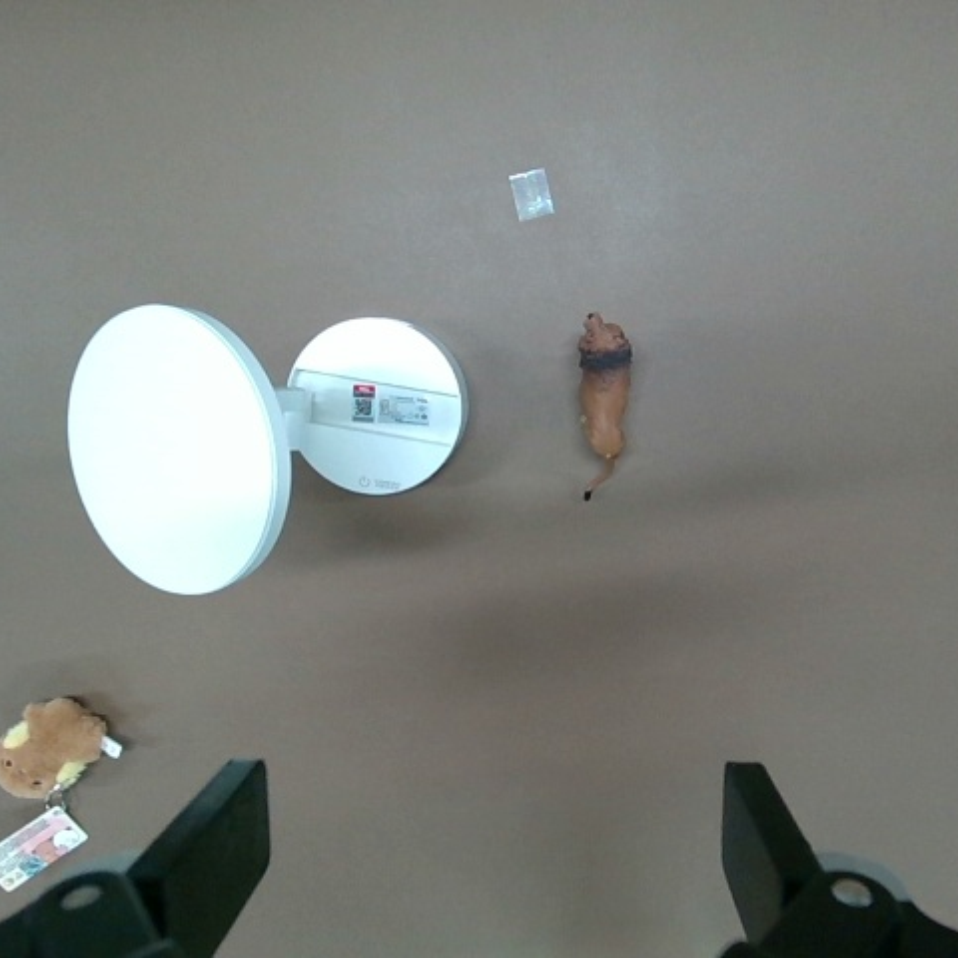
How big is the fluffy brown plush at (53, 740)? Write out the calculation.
Physical size ≈ 7.8 cm
Edge pixels: (5, 789), (85, 709)
Apparent size = √((85 − 5)² + (789 − 709)²) = 113 px
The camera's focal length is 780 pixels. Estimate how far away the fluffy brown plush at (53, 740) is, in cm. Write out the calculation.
Distance = focal length × physical size ÷ apparent size = 780 × 7.8 ÷ 113 = 53.8 cm
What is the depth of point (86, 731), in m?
0.58
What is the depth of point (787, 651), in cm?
57.3
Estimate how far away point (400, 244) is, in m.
0.52
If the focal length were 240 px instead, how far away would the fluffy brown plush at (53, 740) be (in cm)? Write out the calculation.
Distance = focal length × physical size ÷ apparent size = 240 × 7.8 ÷ 113 = 16.6 cm
